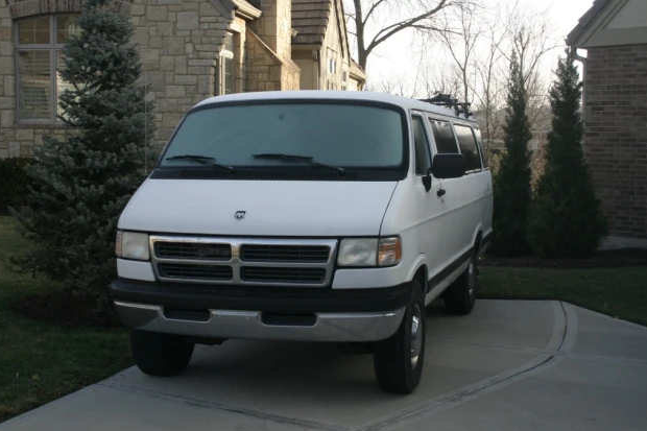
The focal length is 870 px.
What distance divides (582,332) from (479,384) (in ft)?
7.26

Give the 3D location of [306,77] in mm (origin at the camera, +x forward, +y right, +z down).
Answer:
(21232, -420, -3371)

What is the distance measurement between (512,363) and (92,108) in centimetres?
427

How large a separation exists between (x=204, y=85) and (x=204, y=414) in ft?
36.4

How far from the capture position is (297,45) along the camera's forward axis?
2083 centimetres

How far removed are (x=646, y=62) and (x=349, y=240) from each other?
9.74 m

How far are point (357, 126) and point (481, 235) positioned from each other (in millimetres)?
3339

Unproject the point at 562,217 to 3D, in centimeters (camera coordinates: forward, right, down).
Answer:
(1279, 355, 3)

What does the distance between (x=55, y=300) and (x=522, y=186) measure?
809 cm

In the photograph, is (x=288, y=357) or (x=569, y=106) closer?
(x=288, y=357)

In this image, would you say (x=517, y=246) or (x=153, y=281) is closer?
(x=153, y=281)

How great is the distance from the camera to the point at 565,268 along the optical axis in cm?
1205

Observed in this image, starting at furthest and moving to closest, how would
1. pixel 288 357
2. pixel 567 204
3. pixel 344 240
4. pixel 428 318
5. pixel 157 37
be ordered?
pixel 157 37 → pixel 567 204 → pixel 428 318 → pixel 288 357 → pixel 344 240

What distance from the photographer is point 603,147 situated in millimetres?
13811

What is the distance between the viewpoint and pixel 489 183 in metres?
9.86

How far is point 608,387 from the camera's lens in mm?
6174

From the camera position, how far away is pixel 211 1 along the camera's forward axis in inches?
627

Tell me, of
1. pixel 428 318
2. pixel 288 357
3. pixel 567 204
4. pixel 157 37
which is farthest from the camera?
pixel 157 37

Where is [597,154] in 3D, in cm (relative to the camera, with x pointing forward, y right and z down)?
(1386, 440, -97)

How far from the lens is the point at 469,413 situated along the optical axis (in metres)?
5.50

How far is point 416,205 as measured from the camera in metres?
5.95

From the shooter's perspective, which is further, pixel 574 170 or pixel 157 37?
pixel 157 37

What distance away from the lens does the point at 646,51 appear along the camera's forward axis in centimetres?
1337
